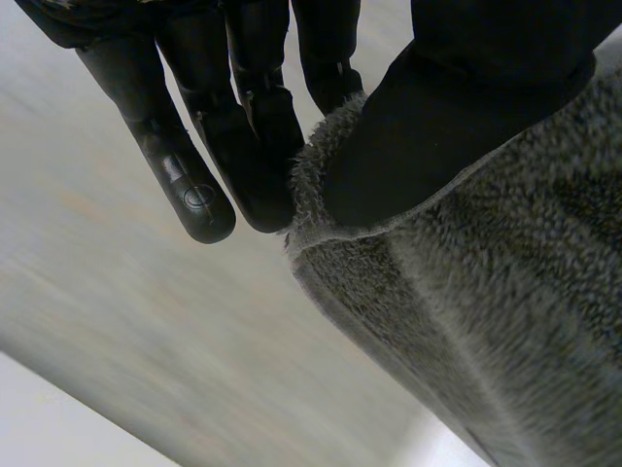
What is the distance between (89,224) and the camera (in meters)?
0.517

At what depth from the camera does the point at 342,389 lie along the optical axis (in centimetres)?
56.4

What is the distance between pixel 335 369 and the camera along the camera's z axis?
0.563 meters

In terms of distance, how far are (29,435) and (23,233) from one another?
250 millimetres

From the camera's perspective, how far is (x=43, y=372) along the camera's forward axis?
1.681 feet

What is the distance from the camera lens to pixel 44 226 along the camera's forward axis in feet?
1.672

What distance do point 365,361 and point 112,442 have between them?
14.03 inches

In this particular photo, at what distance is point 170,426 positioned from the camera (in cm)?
53.5

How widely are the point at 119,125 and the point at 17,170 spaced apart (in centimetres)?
14.5

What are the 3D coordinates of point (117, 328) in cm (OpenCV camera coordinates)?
(-26.9, 12.7, 52.4)

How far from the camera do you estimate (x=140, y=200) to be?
525 millimetres

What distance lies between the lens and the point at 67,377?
1.695 feet

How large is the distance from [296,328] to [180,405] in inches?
7.71

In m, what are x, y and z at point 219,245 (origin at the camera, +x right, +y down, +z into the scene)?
(-0.131, 0.013, 0.540)

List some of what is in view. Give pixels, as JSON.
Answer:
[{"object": "towel", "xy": [487, 321]}]
